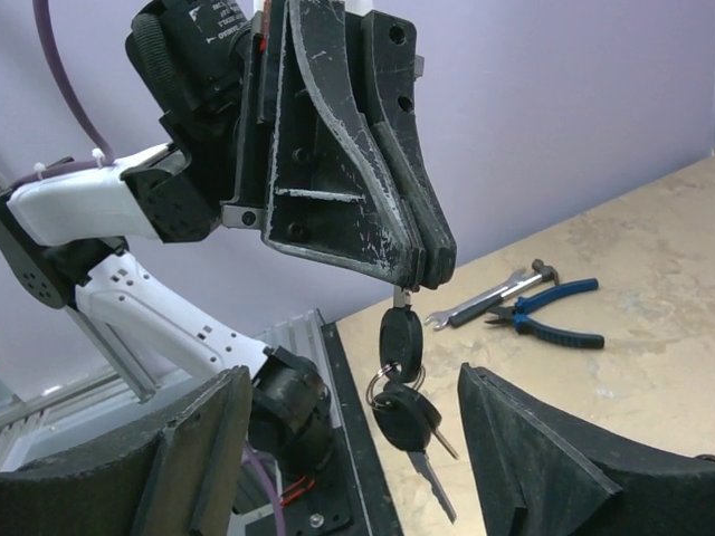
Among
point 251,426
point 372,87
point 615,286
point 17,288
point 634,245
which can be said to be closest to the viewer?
point 372,87

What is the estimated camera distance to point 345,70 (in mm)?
180

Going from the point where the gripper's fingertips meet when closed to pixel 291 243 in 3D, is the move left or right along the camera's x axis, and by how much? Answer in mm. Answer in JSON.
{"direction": "left", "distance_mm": 26}

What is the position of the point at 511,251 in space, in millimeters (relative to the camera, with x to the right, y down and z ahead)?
(244, -26, 769)

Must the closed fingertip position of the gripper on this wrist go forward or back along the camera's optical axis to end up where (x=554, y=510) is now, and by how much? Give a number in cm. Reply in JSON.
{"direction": "back", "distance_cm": 7.4}

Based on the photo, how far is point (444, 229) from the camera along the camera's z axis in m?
0.150

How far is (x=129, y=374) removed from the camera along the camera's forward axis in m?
0.760

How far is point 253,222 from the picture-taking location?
21.0cm

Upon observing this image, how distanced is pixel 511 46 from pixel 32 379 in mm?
921

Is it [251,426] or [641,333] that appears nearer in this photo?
[251,426]

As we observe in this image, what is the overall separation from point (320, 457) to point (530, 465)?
1.572ft

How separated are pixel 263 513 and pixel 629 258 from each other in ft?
1.863

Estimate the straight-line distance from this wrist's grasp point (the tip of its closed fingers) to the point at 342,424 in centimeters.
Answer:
47.7

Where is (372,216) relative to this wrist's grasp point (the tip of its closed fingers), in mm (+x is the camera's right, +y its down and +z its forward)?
(5, -45, 9)

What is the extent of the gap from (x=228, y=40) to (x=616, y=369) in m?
0.498

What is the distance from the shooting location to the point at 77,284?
1.530ft

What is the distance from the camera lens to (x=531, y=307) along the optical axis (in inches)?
24.92

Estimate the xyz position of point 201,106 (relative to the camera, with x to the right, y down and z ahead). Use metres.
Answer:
(-0.083, -0.086, 0.260)

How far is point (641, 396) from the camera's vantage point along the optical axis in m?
0.485

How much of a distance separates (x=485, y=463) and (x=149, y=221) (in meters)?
0.305

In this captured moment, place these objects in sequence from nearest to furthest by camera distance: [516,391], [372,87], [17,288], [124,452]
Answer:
[124,452] → [516,391] → [372,87] → [17,288]

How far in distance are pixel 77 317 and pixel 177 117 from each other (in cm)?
55.5

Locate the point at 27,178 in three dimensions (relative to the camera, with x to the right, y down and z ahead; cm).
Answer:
(-28.9, -7.9, 42.4)

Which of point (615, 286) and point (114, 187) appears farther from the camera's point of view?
point (615, 286)

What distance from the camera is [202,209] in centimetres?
30.7

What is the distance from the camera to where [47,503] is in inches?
1.95
